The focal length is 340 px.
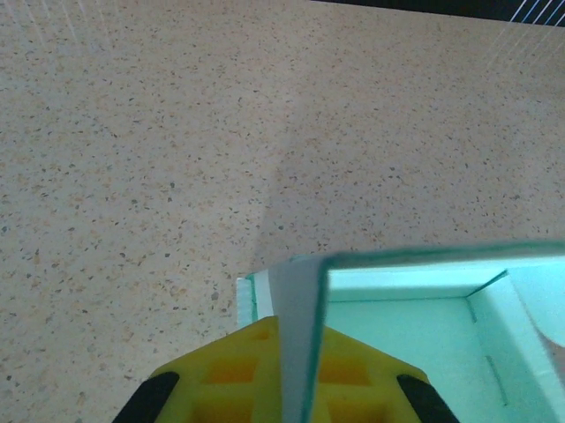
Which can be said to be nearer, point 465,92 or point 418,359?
point 418,359

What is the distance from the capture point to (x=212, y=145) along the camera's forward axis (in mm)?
260

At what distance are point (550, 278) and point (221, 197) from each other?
0.195 meters

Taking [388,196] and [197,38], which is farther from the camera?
[197,38]

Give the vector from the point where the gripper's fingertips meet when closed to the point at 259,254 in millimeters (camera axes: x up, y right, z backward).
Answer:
(7, -16, -126)

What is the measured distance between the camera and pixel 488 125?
33.1 centimetres

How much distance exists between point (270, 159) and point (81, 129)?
0.140m

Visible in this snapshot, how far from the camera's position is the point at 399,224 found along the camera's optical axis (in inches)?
9.81

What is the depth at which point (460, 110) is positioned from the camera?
1.102ft

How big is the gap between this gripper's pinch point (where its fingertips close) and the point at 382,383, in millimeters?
38

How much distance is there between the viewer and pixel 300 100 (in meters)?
0.304

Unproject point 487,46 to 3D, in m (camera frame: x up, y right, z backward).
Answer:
(0.201, 0.250, -0.414)

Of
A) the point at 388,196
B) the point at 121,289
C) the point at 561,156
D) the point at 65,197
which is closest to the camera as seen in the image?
the point at 121,289

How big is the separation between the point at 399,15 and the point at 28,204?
43.7 centimetres

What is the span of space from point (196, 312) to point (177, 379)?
13.8cm

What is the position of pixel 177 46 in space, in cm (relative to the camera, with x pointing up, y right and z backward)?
(15.3, -9.8, -31.7)

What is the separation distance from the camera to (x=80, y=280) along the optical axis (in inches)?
7.56

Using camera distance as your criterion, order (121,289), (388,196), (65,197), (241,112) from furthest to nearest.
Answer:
1. (241,112)
2. (388,196)
3. (65,197)
4. (121,289)

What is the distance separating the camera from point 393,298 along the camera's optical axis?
21.7 centimetres

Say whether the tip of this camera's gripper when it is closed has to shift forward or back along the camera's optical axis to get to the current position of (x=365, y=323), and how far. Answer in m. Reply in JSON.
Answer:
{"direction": "forward", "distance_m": 0.116}

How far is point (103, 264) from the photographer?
199mm

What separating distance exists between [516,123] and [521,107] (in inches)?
1.31

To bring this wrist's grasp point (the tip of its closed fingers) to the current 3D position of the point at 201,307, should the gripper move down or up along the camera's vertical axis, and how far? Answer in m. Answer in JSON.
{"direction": "down", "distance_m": 0.021}

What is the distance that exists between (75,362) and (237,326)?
8.3cm

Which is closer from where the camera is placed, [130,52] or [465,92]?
[130,52]

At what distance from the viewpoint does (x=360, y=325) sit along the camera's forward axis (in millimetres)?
208

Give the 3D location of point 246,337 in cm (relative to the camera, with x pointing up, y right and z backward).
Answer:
(-2.9, -0.8, -7.7)
